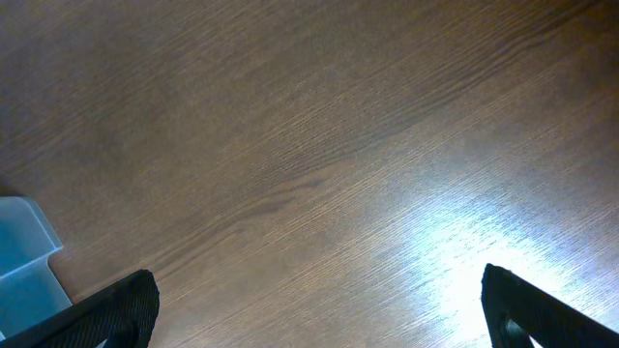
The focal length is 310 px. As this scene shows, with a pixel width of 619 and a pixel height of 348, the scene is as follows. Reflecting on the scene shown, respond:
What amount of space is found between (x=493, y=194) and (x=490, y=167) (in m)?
0.029

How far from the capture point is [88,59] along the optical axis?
0.316 m

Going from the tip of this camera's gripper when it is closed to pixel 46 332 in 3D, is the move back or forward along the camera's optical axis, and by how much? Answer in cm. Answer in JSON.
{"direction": "back", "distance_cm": 3.4}

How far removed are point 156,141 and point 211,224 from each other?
102 millimetres

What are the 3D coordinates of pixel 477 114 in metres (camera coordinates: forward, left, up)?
(0.323, -0.177, 0.060)

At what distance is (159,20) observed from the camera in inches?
12.39

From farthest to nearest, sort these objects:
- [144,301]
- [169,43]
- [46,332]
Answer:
[169,43], [144,301], [46,332]

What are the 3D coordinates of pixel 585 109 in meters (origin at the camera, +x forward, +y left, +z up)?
(0.325, -0.292, 0.066)

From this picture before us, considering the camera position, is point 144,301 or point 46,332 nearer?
point 46,332

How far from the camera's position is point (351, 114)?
32.2 centimetres

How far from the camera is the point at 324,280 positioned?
13.02 inches

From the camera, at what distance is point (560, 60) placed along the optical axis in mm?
322

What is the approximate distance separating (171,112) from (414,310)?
329 millimetres

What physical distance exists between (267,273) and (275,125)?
0.155 metres

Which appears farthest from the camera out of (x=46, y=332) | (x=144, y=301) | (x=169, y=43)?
(x=169, y=43)

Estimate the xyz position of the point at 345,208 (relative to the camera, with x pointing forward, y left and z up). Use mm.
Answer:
(327, -41, -37)

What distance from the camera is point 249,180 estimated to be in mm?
324

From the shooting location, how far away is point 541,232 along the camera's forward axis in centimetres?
33.1

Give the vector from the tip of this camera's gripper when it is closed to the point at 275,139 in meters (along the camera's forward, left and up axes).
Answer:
(0.227, 0.032, 0.069)

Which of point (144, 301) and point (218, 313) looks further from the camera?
point (218, 313)

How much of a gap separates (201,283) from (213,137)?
0.154m

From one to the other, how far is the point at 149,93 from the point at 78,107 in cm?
7.4

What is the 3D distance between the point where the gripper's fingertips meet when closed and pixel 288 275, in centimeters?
24.7

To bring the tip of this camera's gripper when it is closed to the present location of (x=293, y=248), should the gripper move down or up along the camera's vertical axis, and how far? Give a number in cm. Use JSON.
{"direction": "down", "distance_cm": 4.5}

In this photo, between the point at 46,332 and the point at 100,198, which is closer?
the point at 46,332

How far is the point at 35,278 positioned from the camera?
0.311 metres

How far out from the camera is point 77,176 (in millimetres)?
322
